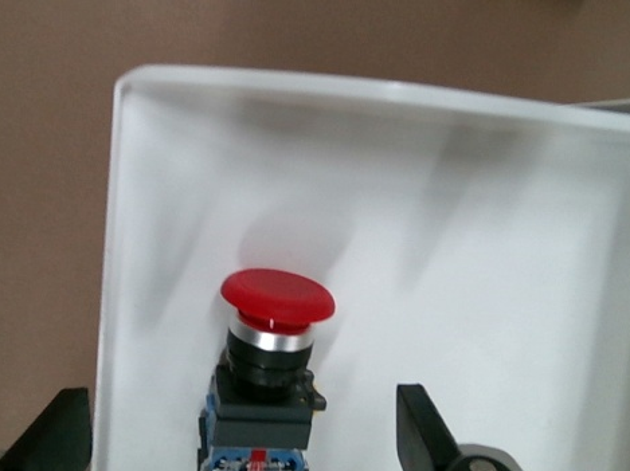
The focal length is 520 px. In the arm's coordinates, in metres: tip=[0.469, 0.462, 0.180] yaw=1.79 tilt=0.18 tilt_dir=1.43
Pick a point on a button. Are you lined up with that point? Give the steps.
Button: pixel (267, 380)
Spot straight below the gripper: (242, 393)
Error right in the picture ≈ 0.009 m
Error up in the picture ≈ 0.003 m
Picture right, in the arm's axes = (cos(yaw), sin(yaw)) = (cos(1.79), sin(1.79)) = (-0.217, 0.976)
Picture up, in the arm's axes = (-sin(yaw), cos(yaw)) = (-0.976, -0.217)
Move = error right × picture right + error up × picture up = 0.009 × (-0.217, 0.976) + 0.003 × (-0.976, -0.217) = (-0.005, 0.008) m
Goal = tip + move = (0.469, 0.462) + (-0.005, 0.008) = (0.464, 0.470) m
Distance to move = √((-0.005)² + 0.008²) = 0.009 m
Lined up (within 0.02 m)? 0.009 < 0.02, so yes
